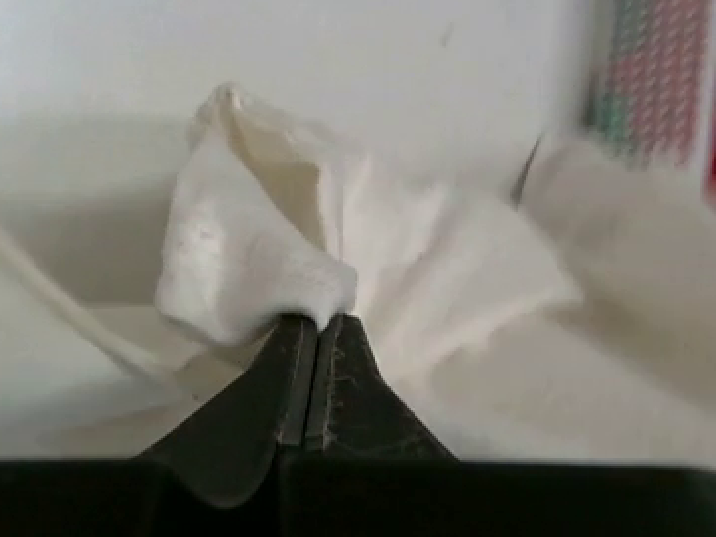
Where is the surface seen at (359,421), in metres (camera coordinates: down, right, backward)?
(0.018, 0.000, -0.091)

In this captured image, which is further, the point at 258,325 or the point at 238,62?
the point at 238,62

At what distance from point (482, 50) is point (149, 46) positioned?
0.23 m

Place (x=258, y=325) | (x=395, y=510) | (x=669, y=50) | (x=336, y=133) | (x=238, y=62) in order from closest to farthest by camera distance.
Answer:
(x=395, y=510) < (x=258, y=325) < (x=238, y=62) < (x=336, y=133) < (x=669, y=50)

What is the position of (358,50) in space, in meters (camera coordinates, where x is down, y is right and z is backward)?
(-0.117, 0.000, -0.415)

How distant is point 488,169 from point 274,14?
0.18 meters

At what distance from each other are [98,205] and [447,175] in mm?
222

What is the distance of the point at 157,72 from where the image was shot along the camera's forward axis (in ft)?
1.10

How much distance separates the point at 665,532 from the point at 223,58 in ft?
1.16

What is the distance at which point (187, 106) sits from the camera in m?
0.35

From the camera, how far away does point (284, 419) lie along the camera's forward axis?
0.09 m

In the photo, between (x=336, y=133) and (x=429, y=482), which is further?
(x=336, y=133)

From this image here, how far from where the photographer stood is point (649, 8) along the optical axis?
51.7 cm

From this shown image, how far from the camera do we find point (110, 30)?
32.0 centimetres

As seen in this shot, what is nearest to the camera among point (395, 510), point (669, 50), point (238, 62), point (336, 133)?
point (395, 510)

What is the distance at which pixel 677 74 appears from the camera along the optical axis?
1.594 feet

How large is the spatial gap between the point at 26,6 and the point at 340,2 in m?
0.17

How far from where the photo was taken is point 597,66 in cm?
55.5

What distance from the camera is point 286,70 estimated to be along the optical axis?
384 millimetres

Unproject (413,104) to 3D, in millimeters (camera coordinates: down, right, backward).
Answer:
(-95, 32, -447)

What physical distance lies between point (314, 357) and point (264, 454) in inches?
1.46

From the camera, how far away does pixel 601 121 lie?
21.31 inches

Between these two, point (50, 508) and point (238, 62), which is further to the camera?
point (238, 62)
